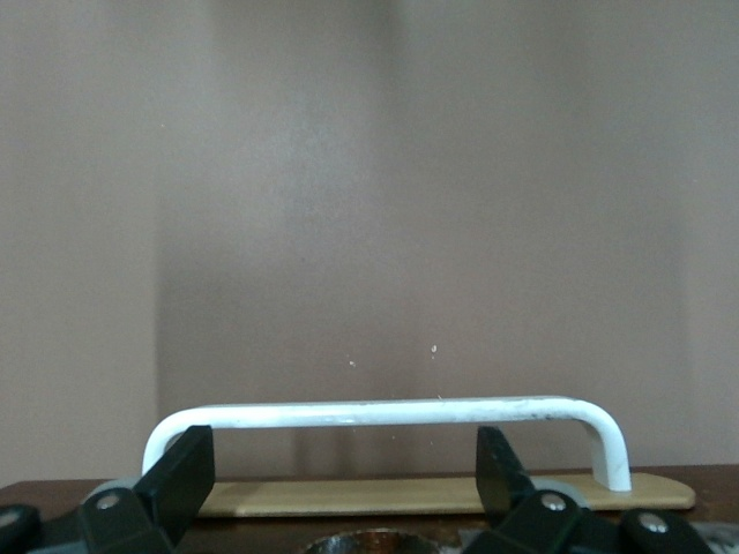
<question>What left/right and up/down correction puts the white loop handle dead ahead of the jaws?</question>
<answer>10.0 cm to the right, 0.4 cm down</answer>
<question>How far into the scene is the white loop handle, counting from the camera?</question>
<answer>Approx. 16.9 cm</answer>
